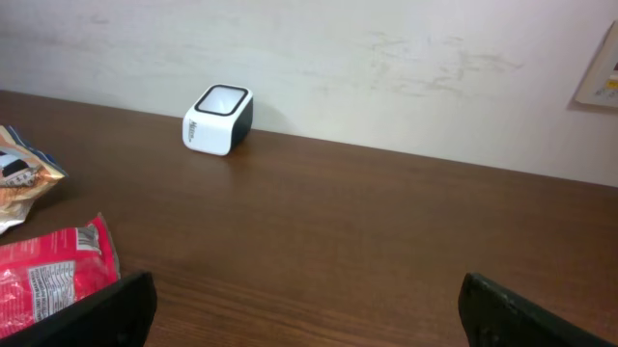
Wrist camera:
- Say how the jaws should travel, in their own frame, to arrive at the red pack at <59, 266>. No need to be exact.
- In the end effector's own frame, reaching the red pack at <59, 266> takes a move of 0.20 metres to the left, 0.10 metres down and 0.12 metres forward.
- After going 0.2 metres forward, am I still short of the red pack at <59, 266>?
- Nope
